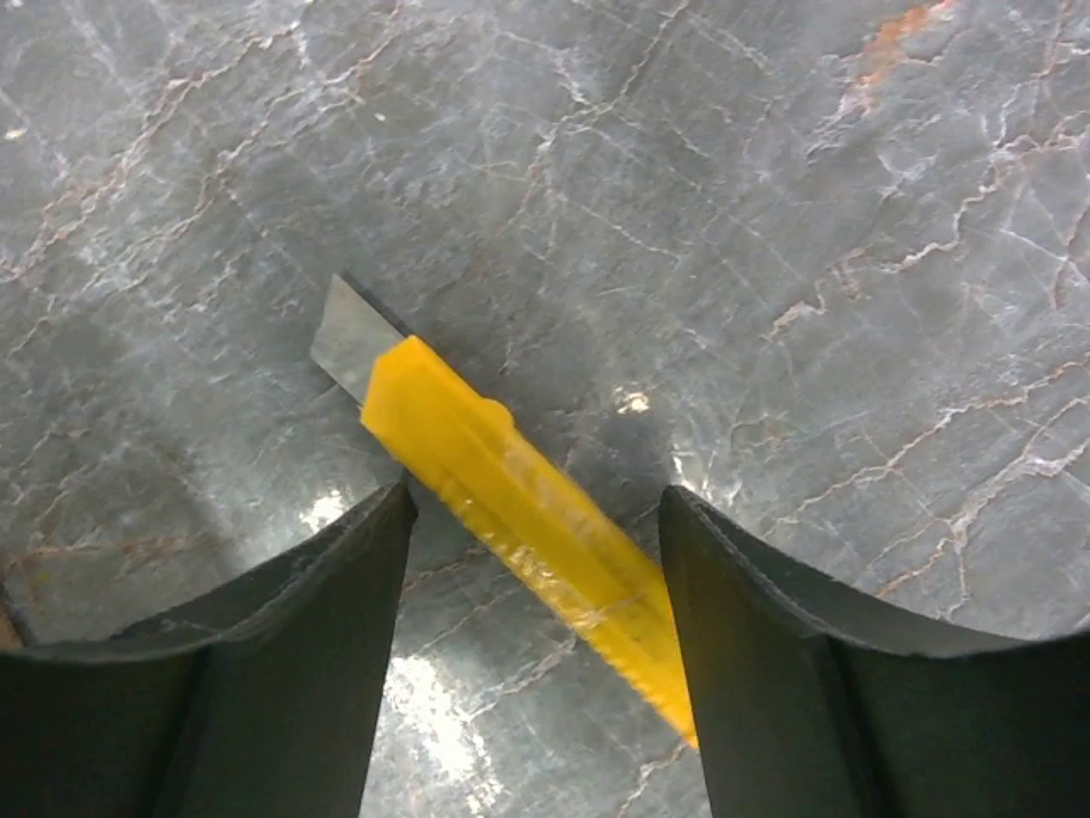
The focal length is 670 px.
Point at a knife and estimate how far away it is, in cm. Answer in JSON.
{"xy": [511, 512], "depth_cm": 14.4}
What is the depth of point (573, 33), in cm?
15.0
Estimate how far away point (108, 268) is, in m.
0.151
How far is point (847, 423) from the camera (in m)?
0.154
